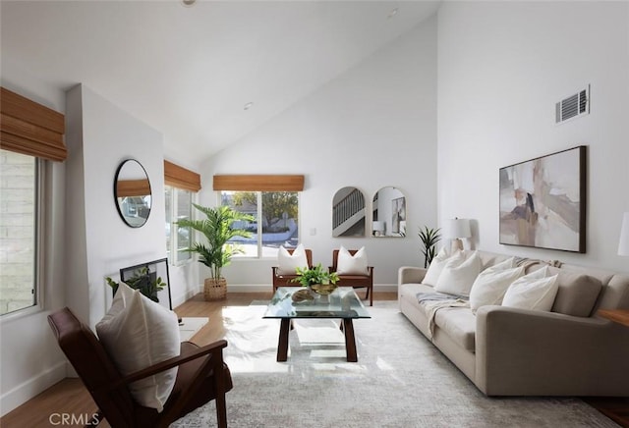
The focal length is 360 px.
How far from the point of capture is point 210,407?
2369 mm

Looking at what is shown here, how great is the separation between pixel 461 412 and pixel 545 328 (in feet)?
2.66

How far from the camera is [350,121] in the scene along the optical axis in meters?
6.35

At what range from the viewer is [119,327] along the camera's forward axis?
1729 mm

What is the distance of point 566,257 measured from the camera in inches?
124

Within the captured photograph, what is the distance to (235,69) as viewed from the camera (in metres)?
4.05

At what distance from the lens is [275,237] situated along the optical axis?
21.2 feet

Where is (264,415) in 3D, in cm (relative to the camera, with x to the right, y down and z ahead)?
(-32, 129, 230)

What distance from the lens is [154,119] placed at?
4.12m

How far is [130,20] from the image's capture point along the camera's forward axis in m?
2.65

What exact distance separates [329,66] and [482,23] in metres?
2.20

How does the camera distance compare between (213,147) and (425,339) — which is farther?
(213,147)

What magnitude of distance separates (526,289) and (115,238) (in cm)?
356

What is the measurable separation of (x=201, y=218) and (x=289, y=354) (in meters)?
3.64

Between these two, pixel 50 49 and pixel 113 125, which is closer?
pixel 50 49

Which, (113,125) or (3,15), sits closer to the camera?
(3,15)

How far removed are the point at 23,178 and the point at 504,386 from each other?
146 inches

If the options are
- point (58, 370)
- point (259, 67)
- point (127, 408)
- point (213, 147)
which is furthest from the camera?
point (213, 147)

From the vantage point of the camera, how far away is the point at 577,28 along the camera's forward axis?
2969 millimetres

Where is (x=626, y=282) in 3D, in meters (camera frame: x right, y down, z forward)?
(2.02, 0.44, 2.33)

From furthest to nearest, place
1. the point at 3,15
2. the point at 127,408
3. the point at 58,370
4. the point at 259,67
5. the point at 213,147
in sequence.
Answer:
the point at 213,147, the point at 259,67, the point at 58,370, the point at 3,15, the point at 127,408

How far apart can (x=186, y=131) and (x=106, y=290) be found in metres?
2.44

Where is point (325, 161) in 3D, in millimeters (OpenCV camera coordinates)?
(199, -927, 6359)
